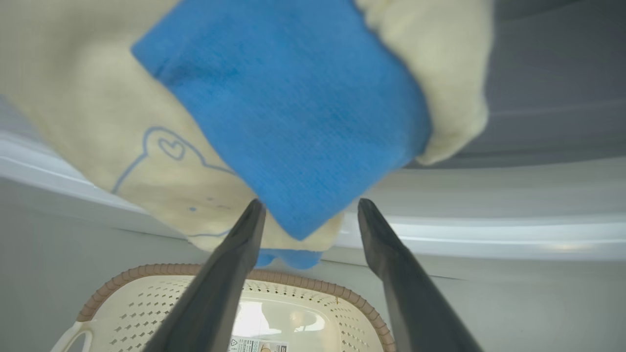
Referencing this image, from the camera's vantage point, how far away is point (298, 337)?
0.996ft

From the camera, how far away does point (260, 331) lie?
30.3 centimetres

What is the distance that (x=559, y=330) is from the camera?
0.34 m

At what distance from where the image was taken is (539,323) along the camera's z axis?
348mm

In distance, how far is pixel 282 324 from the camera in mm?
306

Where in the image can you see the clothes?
(273, 112)
